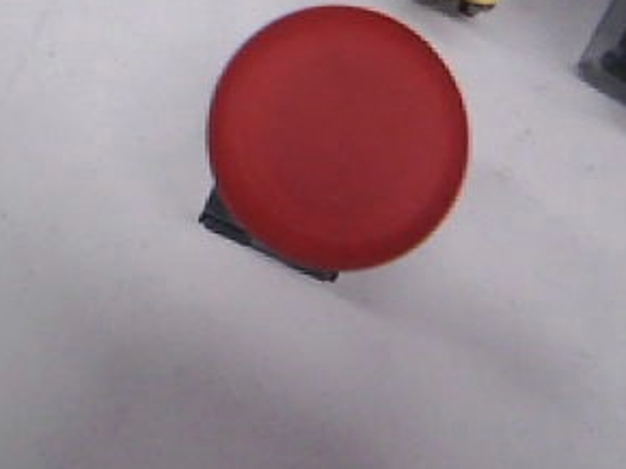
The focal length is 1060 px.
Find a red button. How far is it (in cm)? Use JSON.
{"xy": [335, 115], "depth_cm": 15.2}
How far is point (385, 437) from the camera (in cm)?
22.2
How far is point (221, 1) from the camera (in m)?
0.229
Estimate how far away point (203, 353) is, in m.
0.221
